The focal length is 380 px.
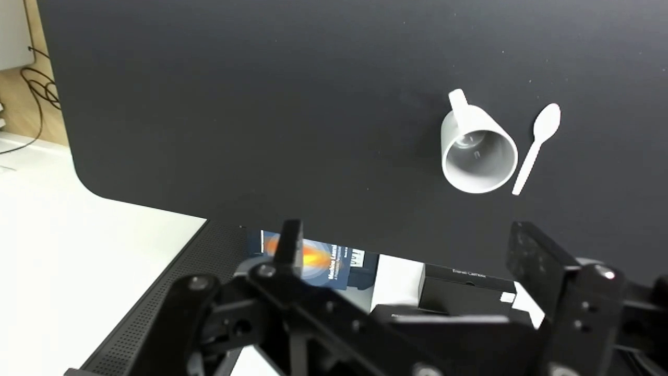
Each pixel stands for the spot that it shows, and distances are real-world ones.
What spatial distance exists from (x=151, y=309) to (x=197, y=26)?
765 millimetres

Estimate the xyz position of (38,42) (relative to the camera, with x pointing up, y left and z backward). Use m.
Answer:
(0.561, 1.123, -1.449)

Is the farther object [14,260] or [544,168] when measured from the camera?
[14,260]

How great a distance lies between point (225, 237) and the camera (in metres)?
1.285

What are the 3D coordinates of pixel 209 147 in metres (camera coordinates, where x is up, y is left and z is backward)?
(0.073, 0.216, -0.653)

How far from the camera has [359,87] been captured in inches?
22.25

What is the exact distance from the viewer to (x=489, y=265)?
0.673 meters

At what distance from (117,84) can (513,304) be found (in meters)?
0.932

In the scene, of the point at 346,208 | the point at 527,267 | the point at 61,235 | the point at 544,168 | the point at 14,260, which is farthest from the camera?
the point at 61,235

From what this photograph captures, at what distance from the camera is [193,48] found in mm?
578

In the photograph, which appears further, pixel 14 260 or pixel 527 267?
pixel 14 260

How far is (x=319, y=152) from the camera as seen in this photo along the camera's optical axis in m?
0.624

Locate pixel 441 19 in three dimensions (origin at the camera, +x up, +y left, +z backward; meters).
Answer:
(0.226, -0.140, -0.506)

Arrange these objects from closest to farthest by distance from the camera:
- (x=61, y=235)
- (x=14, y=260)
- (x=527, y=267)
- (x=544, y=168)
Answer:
(x=527, y=267) → (x=544, y=168) → (x=14, y=260) → (x=61, y=235)

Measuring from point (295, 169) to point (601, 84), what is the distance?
1.500 feet

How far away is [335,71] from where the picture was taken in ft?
1.836

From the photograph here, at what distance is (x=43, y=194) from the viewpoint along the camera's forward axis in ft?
4.440

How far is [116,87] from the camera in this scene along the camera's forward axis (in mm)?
630

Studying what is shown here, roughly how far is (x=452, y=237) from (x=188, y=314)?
0.614 metres

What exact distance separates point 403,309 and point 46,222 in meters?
1.149

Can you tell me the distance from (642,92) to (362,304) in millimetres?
798

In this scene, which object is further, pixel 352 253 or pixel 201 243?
pixel 201 243

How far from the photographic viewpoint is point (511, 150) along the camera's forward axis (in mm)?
454
